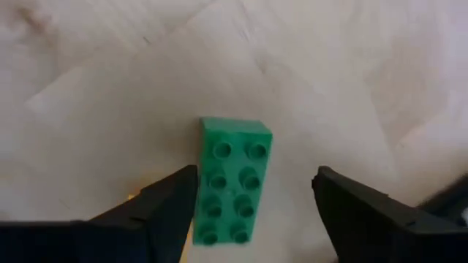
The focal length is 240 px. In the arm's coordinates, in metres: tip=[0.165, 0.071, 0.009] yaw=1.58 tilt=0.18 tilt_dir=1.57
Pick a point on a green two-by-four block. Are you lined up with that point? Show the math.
Green two-by-four block: pixel (232, 191)
Where the gripper would land: (257, 173)
Gap right in the image ≈ -0.012 m
Gap up in the image ≈ -0.006 m
Image right, in the arm's axes = (cos(yaw), sin(yaw)) = (cos(1.58), sin(1.58)) = (-0.009, 1.000)
Image up, in the arm's axes = (-sin(yaw), cos(yaw)) = (-1.000, -0.009)
Move = gap right × image right + gap up × image up = -0.012 × (-0.009, 1.000) + (-0.006) × (-1.000, -0.009) = (0.006, -0.012) m
New position = tip + move = (0.165, 0.071) + (0.006, -0.012) = (0.171, 0.059) m
Distance to move = √(0.006² + (-0.012)²) = 0.013 m
Lined up (within 0.02 m)? 0.013 < 0.02, so yes
